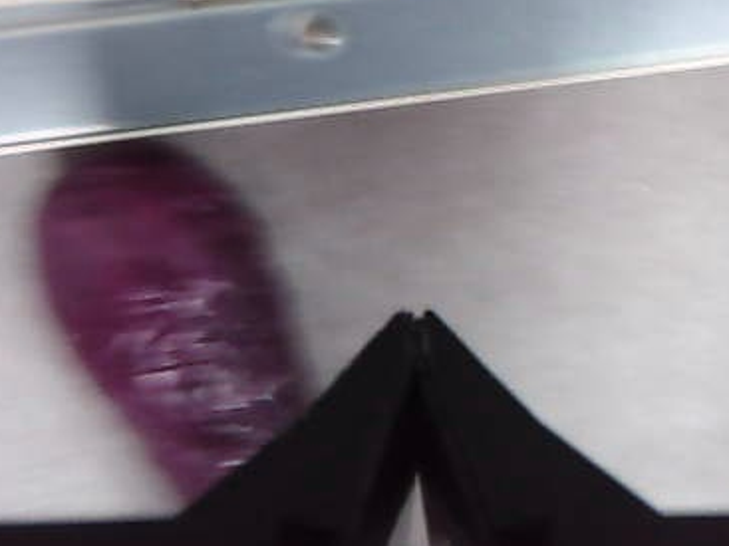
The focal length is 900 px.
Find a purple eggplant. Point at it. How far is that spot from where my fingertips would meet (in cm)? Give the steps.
Where the fingertips would meet: at (421, 376), depth: about 12.3 cm
Purple eggplant: at (167, 306), depth: about 17.7 cm
Forward = object depth - fingertip depth = 17.7 - 12.3 = 5.4 cm
Right of the fingertips: about -4.9 cm
Down from the fingertips: about -0.1 cm
Straight-line distance = sqrt(forward^2 + right^2 + down^2) = sqrt(5.4^2 + (-4.9)^2 + (-0.1)^2) = 7.3 cm
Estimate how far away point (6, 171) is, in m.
0.20
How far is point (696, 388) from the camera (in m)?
0.25
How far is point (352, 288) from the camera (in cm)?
22.2
